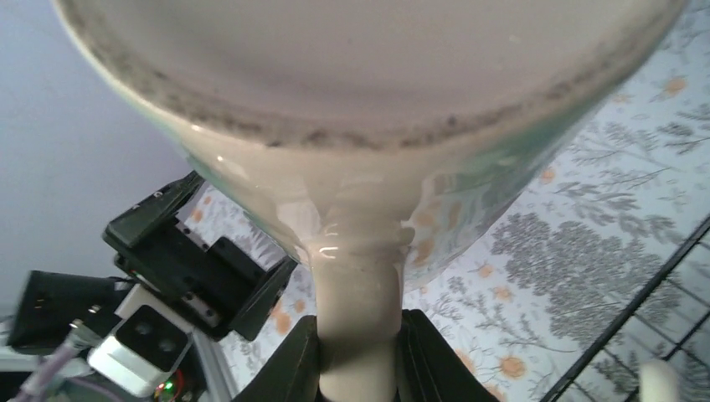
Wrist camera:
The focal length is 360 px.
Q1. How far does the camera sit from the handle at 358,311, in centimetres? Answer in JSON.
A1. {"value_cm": 8.1}

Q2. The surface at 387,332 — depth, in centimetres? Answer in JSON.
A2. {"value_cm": 8.1}

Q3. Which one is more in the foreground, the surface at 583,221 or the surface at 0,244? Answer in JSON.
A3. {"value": "surface at 583,221"}

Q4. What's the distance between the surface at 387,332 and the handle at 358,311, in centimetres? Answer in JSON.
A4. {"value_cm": 0.8}

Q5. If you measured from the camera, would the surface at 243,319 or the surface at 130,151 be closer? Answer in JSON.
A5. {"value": "surface at 243,319"}

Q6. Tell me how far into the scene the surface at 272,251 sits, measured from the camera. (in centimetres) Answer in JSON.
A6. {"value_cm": 58.0}

